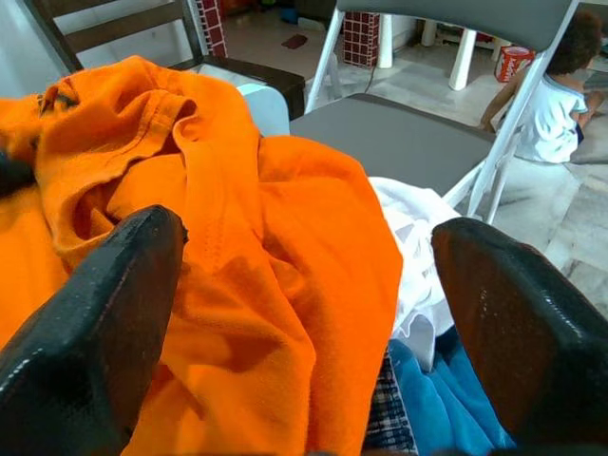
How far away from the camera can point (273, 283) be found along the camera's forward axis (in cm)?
12.1

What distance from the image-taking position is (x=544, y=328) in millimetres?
62

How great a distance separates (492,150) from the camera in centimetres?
68.0

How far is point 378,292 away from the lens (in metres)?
0.153

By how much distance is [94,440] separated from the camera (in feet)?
0.202

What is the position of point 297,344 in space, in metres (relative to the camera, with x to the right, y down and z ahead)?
(-0.002, 0.033, 0.107)

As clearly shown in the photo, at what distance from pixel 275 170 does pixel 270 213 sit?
0.142ft

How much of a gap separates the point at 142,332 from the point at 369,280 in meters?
0.098

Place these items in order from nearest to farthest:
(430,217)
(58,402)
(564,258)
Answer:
(58,402), (430,217), (564,258)

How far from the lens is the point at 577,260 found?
102.3 centimetres

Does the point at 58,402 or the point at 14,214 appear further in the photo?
the point at 14,214

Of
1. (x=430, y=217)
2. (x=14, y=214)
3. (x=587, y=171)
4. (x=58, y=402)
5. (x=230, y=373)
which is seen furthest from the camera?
(x=587, y=171)

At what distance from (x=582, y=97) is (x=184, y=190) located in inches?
56.61

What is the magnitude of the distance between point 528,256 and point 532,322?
0.047 ft

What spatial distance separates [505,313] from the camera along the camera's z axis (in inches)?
2.82

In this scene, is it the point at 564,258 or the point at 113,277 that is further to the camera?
the point at 564,258

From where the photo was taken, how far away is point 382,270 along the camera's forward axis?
0.533 ft

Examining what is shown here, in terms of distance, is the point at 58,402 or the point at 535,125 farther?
the point at 535,125

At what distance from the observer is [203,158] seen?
18.3 centimetres

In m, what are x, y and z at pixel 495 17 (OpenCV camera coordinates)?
(0.324, -0.351, 0.650)

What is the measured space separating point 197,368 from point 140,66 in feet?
0.703

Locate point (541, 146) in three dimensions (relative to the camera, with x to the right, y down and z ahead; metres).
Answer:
(0.783, -0.256, 1.263)

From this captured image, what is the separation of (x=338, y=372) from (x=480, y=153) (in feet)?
2.345
